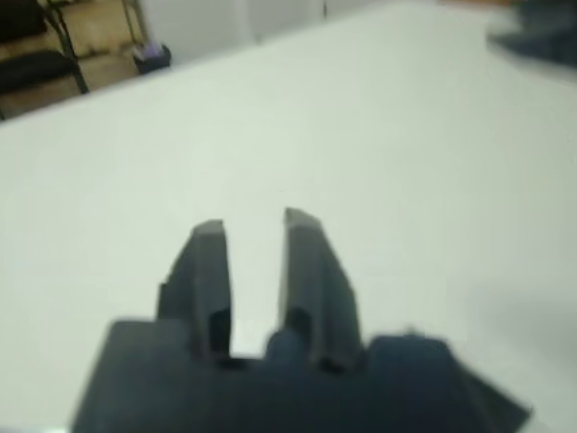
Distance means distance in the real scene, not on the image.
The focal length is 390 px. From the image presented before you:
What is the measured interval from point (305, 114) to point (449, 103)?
0.143 meters

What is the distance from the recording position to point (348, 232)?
268mm

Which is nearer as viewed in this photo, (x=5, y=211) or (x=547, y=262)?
(x=547, y=262)

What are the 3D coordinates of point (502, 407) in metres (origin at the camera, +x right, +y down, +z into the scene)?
(0.085, 0.076, 0.157)

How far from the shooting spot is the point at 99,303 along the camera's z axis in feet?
0.744

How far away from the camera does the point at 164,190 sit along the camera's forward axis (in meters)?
0.329

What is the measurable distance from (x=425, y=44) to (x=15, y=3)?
2325 millimetres

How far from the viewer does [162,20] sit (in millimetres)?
2481

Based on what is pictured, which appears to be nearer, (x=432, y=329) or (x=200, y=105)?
(x=432, y=329)

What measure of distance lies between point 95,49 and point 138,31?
293 millimetres

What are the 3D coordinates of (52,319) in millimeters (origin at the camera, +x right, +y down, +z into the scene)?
(-142, 62, 219)

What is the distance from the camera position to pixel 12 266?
261mm

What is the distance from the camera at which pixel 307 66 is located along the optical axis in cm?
55.0

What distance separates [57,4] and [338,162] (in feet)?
8.526

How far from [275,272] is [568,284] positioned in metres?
0.158

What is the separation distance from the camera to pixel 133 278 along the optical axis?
0.244m

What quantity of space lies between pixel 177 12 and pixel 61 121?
2.352m

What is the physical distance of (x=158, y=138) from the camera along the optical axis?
1.353 feet

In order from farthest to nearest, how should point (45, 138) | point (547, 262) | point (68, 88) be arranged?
point (68, 88), point (45, 138), point (547, 262)

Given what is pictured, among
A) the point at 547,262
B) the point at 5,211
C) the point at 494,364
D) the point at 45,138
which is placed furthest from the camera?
the point at 45,138

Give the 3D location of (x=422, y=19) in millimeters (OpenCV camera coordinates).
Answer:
(214, -315, 685)

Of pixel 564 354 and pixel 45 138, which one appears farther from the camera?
pixel 45 138

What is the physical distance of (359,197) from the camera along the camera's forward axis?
29.8cm
